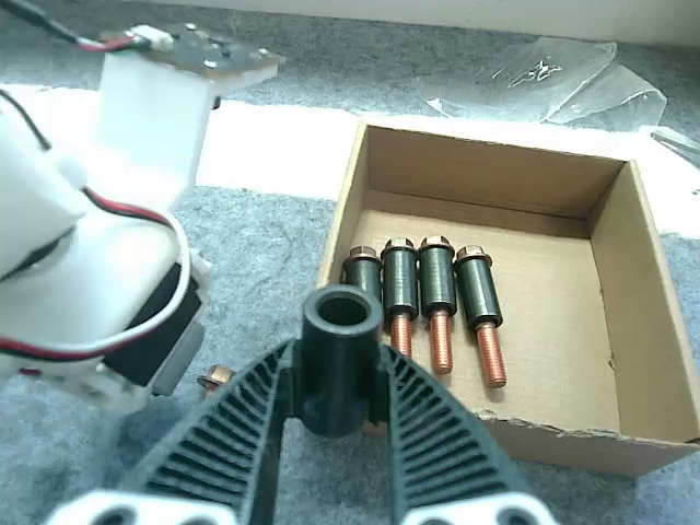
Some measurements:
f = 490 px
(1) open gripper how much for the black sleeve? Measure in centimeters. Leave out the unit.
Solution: 1.7
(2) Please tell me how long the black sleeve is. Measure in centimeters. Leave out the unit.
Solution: 3.8
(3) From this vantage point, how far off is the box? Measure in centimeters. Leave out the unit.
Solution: 23.1
